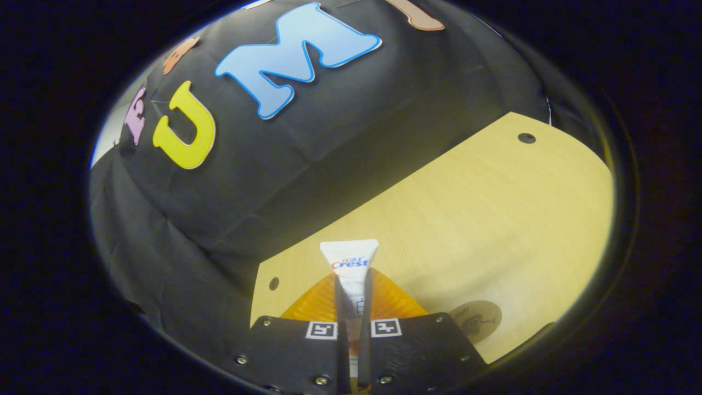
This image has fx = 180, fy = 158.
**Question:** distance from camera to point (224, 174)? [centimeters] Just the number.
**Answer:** 46.4

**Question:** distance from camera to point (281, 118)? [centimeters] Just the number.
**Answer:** 36.0

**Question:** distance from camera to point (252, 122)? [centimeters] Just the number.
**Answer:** 36.4

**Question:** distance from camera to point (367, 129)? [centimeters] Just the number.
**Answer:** 37.0

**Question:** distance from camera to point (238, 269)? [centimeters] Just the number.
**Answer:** 60.9

